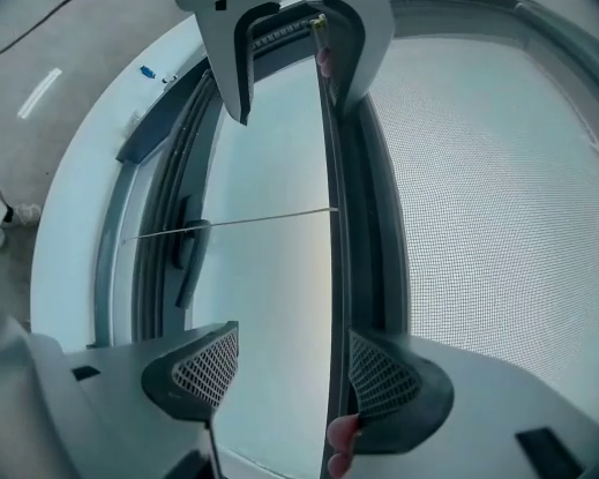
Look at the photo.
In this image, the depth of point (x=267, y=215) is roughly 22.8 cm.
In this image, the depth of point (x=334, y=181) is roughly 11.3 cm.
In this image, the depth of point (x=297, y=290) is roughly 18.5 cm.
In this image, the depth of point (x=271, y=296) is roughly 19.3 cm.
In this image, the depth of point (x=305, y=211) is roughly 20.8 cm.
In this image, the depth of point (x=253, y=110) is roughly 30.0 cm.
